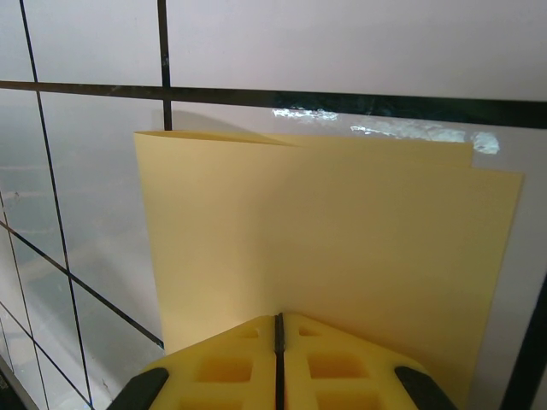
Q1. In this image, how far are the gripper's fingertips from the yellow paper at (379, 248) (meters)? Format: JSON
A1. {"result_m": 0.040}

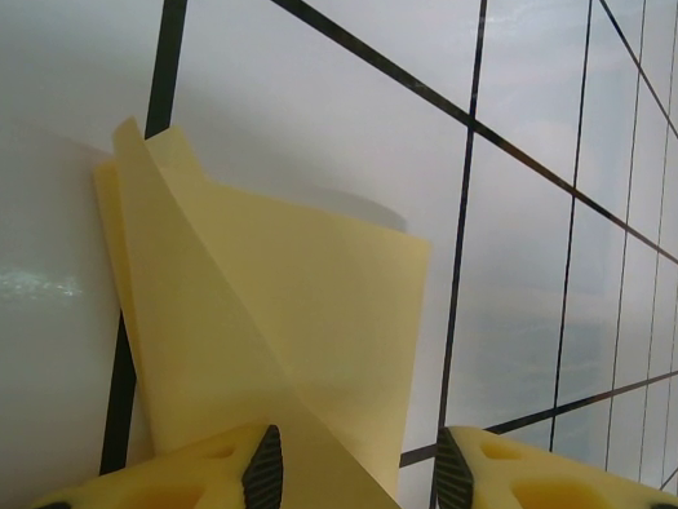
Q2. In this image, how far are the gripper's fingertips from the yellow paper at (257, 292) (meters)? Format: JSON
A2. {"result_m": 0.035}

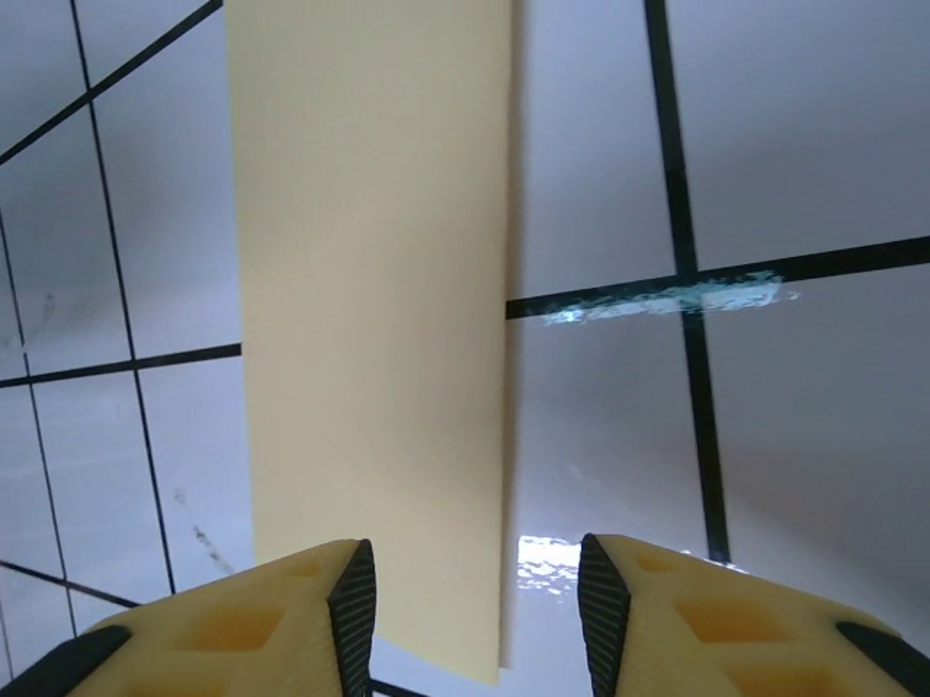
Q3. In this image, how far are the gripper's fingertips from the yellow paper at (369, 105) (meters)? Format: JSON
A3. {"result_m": 0.107}

